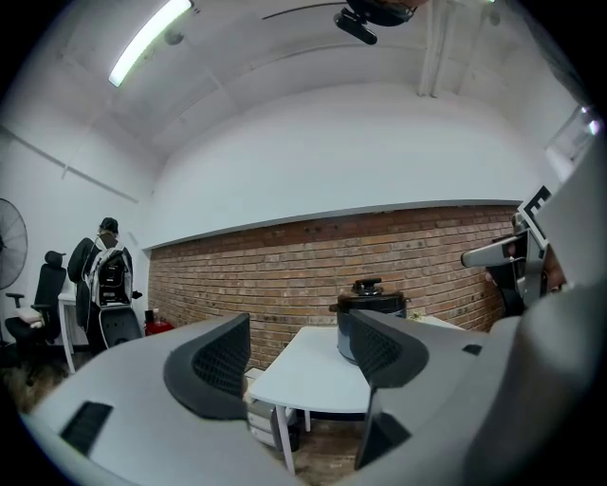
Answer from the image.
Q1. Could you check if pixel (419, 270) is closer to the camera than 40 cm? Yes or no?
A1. No.

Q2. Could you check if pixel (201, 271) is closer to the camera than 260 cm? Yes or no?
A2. Yes.

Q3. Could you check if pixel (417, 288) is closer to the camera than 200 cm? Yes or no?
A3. Yes.

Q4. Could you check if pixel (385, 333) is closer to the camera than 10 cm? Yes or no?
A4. Yes.

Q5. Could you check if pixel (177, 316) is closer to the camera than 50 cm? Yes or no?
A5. No.

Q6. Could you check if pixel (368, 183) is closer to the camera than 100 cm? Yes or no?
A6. Yes.

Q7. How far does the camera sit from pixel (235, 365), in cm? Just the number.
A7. 6.3

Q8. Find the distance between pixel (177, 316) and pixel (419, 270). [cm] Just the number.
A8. 213.9

